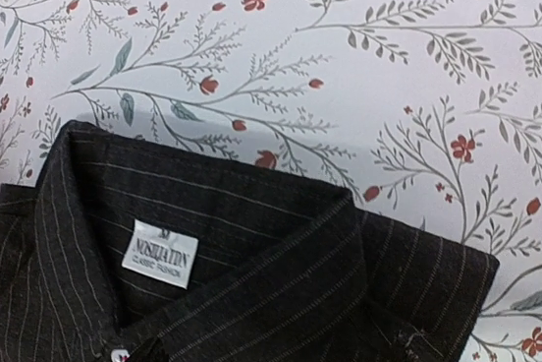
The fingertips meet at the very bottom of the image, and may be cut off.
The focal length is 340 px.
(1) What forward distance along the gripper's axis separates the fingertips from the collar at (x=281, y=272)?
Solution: 2.3 centimeters
